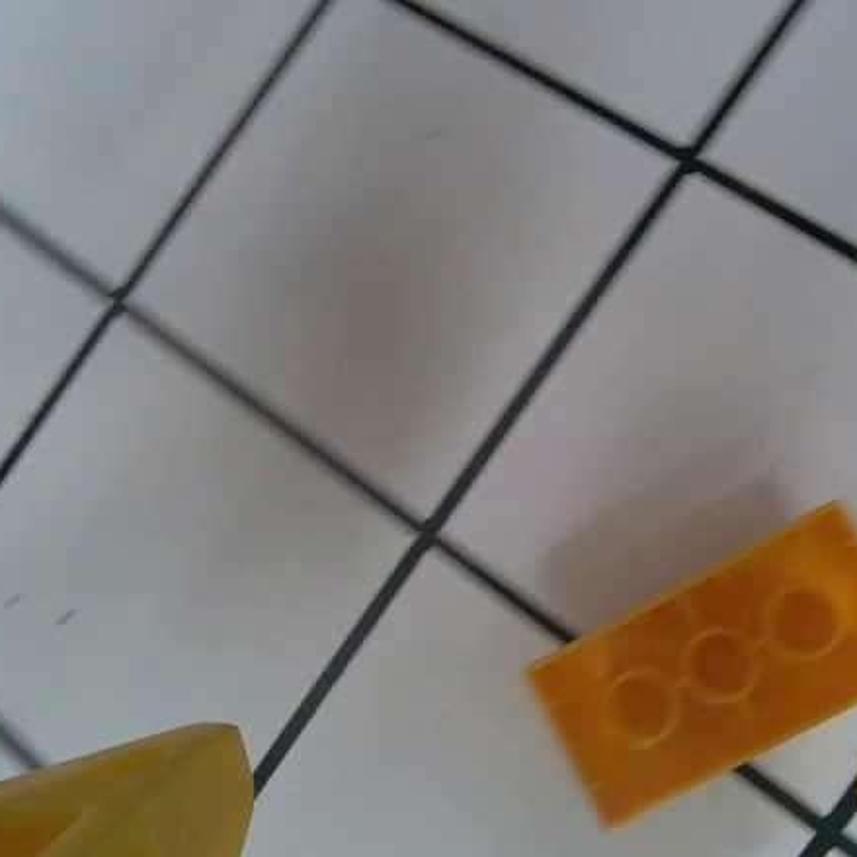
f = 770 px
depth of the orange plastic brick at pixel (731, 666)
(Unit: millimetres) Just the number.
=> 134
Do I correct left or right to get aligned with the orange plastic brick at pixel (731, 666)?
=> right
